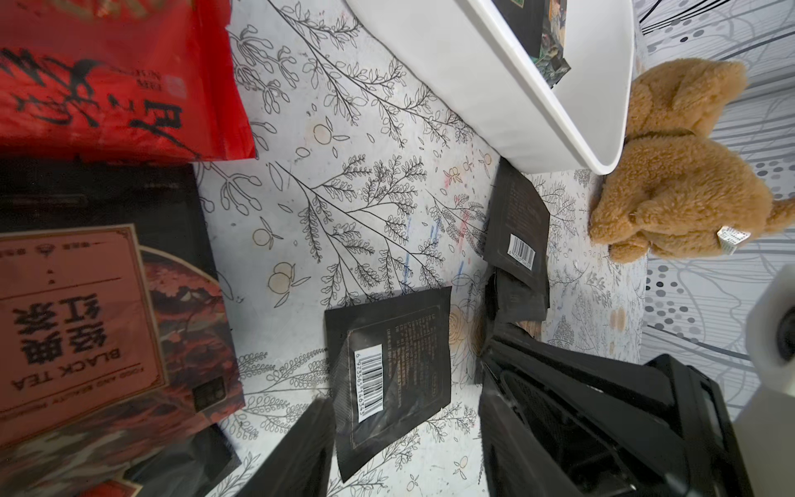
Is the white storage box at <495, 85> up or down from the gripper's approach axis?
up
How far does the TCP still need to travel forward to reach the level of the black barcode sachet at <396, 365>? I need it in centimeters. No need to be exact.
5 centimeters
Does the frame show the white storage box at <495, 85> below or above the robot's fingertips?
above
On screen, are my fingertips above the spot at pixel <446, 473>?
yes
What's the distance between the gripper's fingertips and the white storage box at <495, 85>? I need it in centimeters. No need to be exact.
15 centimeters
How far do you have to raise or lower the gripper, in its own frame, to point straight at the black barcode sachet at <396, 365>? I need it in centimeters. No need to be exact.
down 4 centimeters
